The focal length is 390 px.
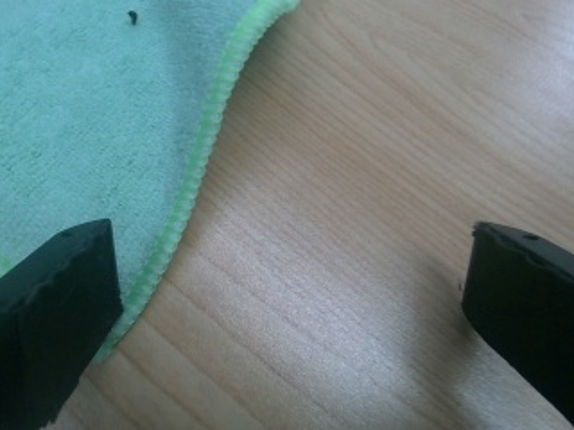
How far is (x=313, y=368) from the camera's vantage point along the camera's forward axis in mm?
94

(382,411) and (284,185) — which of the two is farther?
(284,185)

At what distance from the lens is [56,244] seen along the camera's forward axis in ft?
0.232

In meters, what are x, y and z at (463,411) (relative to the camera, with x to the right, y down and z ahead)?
(0.041, 0.046, 0.094)

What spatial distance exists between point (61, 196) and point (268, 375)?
67 millimetres

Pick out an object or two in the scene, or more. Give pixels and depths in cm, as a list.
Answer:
- cloth (38, 115): 10.3 cm

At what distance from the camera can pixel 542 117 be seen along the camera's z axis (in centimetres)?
13.5

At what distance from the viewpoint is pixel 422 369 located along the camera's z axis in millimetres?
97

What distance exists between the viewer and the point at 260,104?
12.7cm

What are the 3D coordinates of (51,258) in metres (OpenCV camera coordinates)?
(-0.042, 0.008, 0.066)

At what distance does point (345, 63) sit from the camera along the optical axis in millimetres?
138

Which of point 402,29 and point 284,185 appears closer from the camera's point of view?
point 284,185

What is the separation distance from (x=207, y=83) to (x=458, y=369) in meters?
0.096

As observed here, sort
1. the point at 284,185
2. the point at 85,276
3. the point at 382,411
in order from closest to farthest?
the point at 85,276 → the point at 382,411 → the point at 284,185

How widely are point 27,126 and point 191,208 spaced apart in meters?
0.051

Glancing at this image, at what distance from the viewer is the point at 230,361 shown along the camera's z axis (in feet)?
0.305

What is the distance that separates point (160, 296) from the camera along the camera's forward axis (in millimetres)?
98

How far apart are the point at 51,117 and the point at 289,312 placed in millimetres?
84
